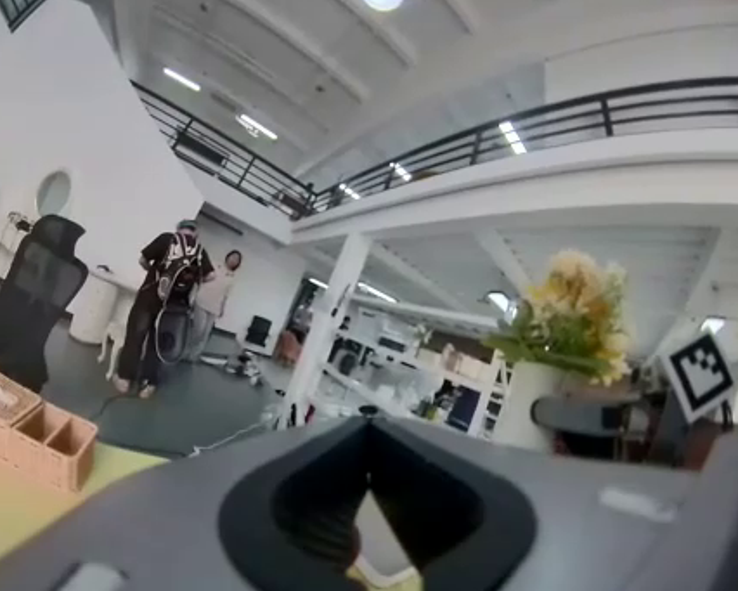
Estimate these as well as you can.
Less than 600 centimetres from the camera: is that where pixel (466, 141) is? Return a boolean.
true

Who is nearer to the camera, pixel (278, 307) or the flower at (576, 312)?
the flower at (576, 312)

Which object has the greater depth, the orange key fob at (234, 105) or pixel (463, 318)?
no orange key fob visible

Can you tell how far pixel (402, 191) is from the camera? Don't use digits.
two hundred seventy centimetres

